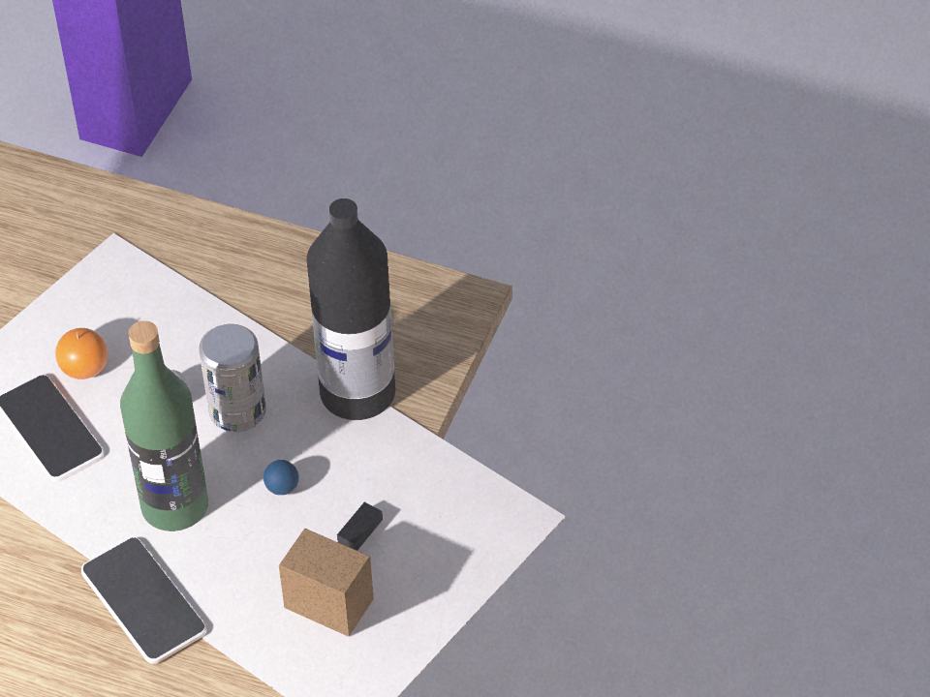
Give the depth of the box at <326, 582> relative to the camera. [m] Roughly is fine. 2.6
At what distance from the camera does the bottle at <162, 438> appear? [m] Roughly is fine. 2.6
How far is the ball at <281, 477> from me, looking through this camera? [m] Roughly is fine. 2.7
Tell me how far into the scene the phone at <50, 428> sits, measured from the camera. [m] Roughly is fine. 2.8
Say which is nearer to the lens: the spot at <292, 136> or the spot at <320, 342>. spot at <320, 342>
